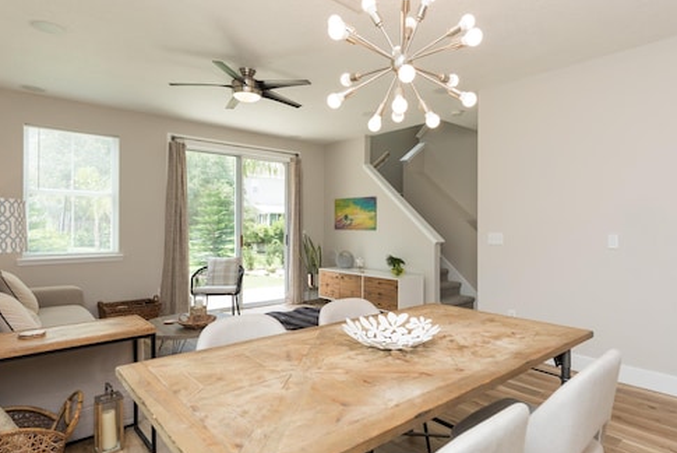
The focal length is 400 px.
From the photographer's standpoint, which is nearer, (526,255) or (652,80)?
(652,80)

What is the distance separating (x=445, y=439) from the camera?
2.25 m

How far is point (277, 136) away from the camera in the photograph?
21.2ft

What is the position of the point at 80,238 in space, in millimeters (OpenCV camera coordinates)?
(-2996, 142, 4986)

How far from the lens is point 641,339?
9.65 ft

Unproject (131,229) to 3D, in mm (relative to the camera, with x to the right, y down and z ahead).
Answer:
(-2523, 46, 5208)

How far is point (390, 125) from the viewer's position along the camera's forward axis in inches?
228

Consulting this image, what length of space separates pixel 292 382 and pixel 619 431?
7.27 feet

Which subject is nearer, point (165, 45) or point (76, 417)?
point (76, 417)

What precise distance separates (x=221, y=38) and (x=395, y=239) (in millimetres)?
3582

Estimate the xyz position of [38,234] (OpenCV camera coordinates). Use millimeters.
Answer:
(-3298, 88, 4755)

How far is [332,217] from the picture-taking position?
693 cm

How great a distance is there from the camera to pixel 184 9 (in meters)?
2.73

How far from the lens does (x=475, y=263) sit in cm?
589

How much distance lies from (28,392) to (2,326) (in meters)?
0.43

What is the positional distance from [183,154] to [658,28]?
16.8 feet

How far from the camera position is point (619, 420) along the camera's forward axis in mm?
2447

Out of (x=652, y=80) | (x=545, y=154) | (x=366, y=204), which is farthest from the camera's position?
(x=366, y=204)

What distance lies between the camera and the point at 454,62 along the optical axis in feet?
11.1

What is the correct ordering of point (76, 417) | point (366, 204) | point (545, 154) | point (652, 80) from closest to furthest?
1. point (76, 417)
2. point (652, 80)
3. point (545, 154)
4. point (366, 204)

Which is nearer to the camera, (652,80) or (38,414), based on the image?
(38,414)

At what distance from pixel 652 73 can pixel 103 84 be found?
489cm

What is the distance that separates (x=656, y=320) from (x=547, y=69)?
2248mm
